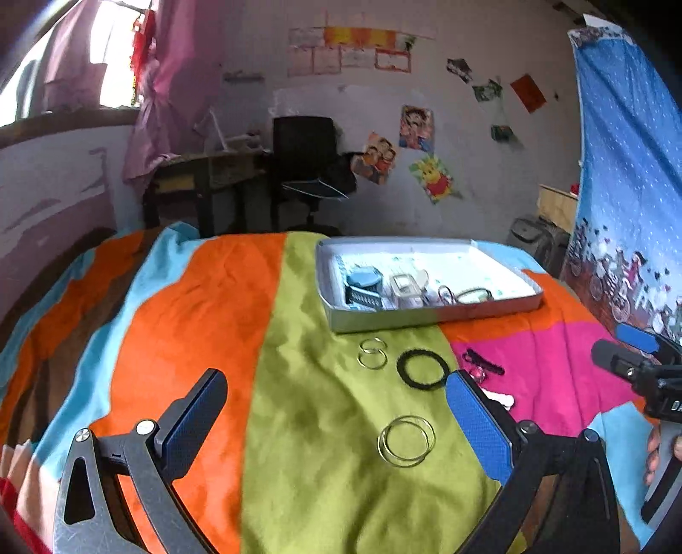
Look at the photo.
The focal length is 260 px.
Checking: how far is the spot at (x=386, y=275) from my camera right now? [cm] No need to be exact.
Close to 43cm.
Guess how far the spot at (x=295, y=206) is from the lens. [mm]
Around 2007mm.
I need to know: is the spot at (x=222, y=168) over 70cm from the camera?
Yes
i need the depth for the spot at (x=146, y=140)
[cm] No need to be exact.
Its depth is about 72cm.
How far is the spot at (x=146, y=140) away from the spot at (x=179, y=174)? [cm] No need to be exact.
roughly 25cm
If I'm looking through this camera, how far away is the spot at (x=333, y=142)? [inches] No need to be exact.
The camera is 65in from the spot at (x=333, y=142).
